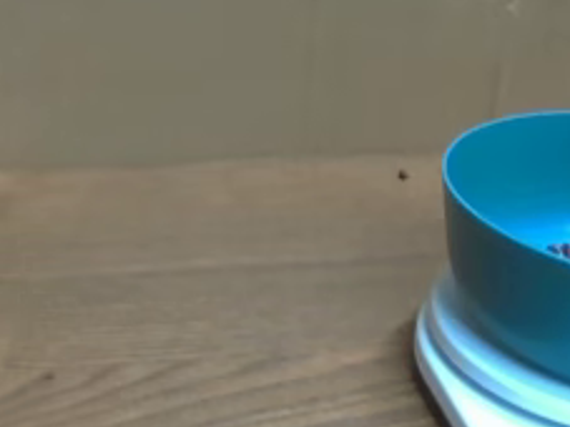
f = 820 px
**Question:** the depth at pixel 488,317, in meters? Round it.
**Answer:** 0.34 meters.

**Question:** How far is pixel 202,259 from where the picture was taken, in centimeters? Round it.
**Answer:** 49 centimeters.

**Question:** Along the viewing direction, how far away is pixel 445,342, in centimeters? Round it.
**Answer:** 37 centimeters.

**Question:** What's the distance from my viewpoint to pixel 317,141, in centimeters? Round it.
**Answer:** 64 centimeters.

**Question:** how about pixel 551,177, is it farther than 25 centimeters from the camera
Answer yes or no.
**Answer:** Yes.

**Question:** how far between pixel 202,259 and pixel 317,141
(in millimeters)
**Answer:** 187 millimeters.

